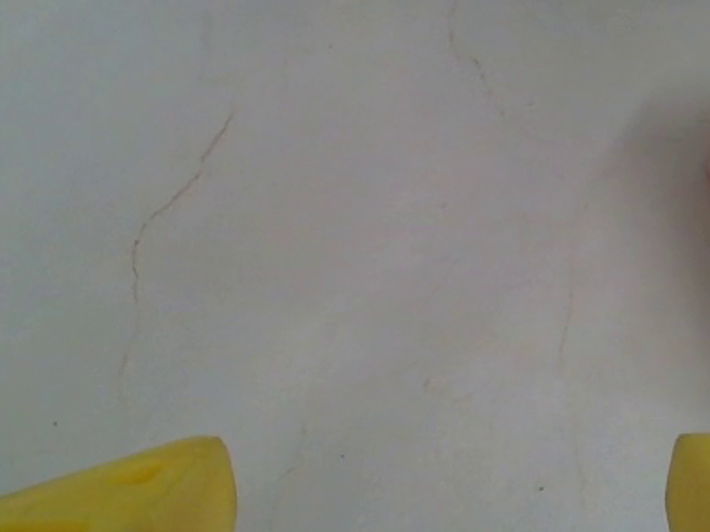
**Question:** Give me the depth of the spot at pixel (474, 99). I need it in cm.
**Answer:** 28.7

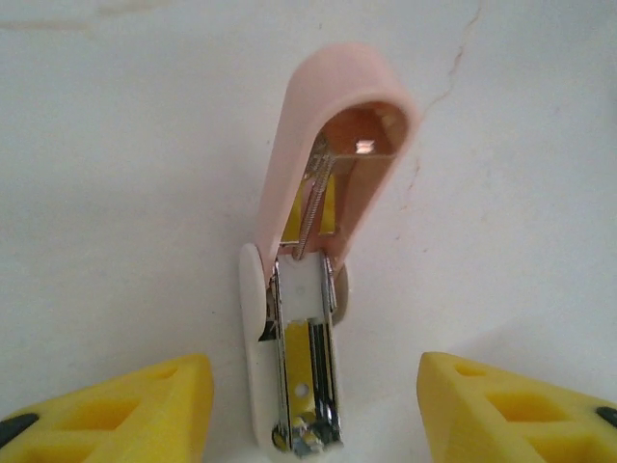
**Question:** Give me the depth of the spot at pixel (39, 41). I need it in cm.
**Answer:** 11.3

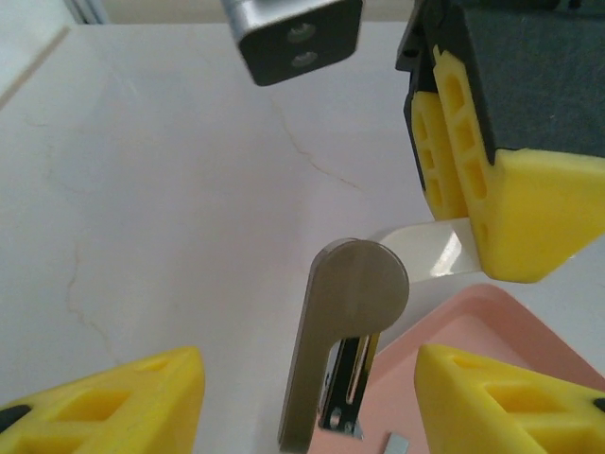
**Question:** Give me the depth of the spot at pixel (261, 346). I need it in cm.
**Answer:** 29.0

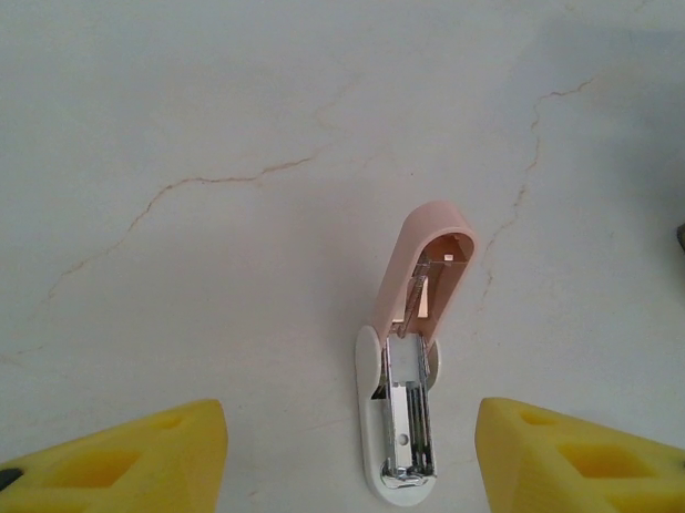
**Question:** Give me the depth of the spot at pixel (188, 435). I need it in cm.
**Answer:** 7.5

